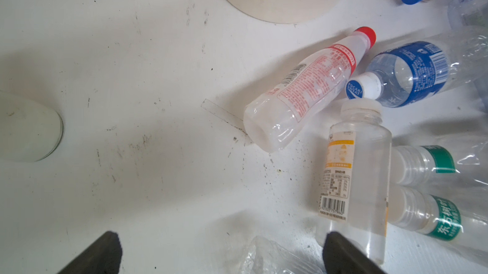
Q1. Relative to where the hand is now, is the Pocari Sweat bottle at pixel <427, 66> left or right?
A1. Right.

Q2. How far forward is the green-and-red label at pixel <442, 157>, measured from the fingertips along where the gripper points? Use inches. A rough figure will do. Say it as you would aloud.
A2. Four inches.

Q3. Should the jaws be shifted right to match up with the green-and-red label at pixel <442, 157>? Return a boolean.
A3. True

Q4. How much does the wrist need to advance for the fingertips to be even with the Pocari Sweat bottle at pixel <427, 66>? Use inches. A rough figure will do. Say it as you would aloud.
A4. Six inches.

